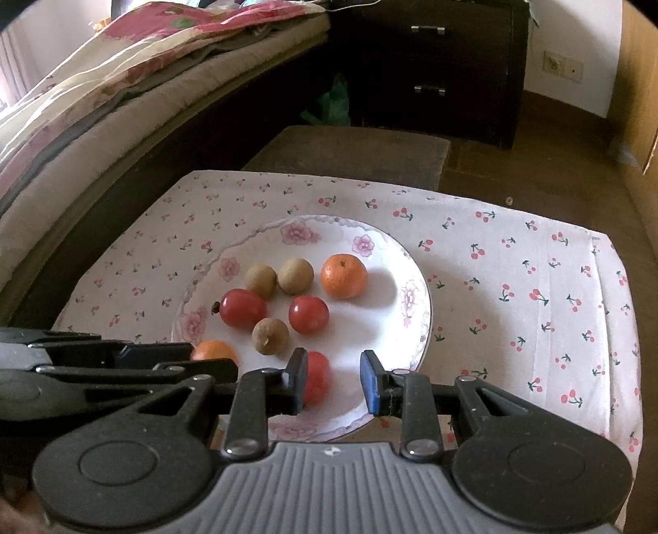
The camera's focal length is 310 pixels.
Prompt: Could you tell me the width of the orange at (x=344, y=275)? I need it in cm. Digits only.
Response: 3.4

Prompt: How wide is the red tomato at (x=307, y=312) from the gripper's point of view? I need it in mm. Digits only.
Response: 29

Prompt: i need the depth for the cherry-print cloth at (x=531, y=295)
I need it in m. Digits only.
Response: 0.213

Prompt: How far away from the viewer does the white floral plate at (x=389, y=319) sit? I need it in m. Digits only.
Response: 0.213

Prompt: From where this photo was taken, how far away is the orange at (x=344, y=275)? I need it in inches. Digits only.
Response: 8.5

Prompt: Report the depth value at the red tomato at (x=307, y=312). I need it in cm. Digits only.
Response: 20.9

